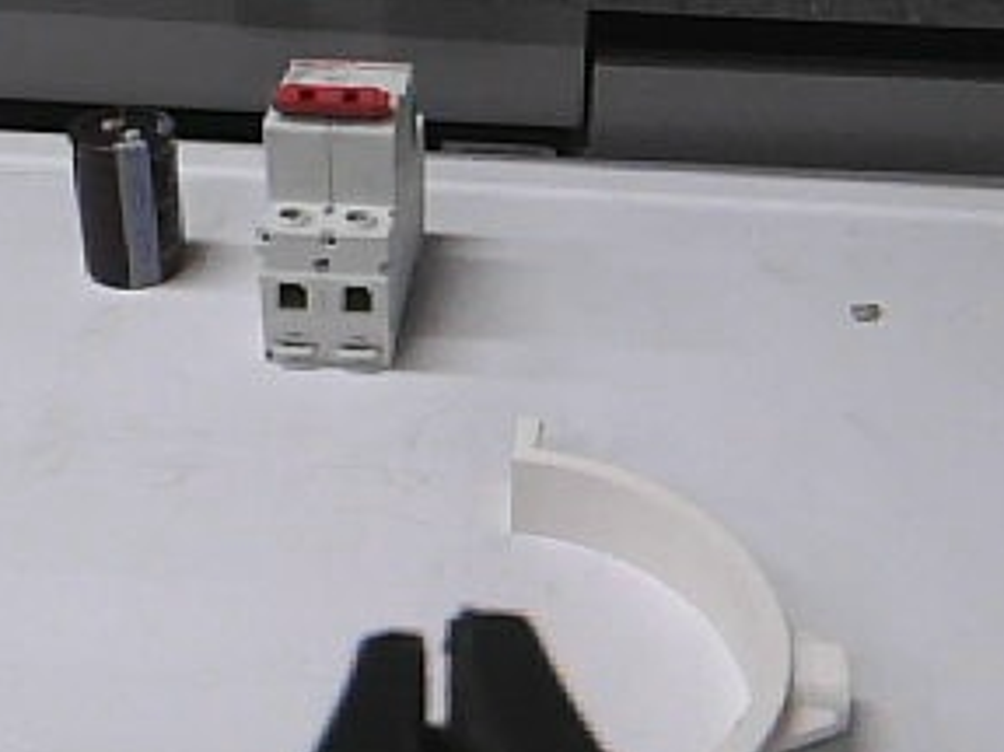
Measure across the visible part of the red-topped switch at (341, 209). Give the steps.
Real size ~ 8.2 cm
Opposite edges: (335, 364), (348, 60)
Apparent size = sqrt((348 - 335)**2 + (364 - 60)**2) = 304 px
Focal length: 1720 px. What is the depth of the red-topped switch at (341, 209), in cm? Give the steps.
Distance = focal length * real size / apparent size = 1720 * 8.2 / 304 = 46.4 cm
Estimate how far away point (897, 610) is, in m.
0.38
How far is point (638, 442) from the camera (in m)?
0.44
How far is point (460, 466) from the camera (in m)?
0.43
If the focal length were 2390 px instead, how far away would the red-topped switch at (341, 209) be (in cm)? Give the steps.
Distance = focal length * real size / apparent size = 2390 * 8.2 / 304 = 64.5 cm
